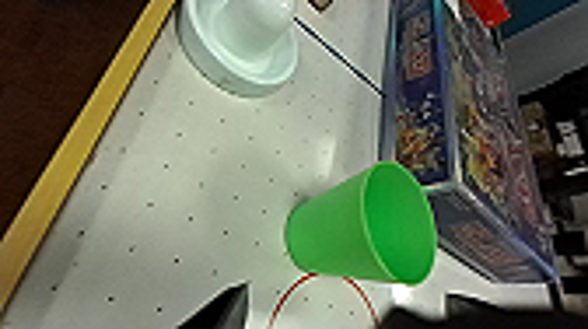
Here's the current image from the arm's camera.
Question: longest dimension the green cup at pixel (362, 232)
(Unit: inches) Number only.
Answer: 4

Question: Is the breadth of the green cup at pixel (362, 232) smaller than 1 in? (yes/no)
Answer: No

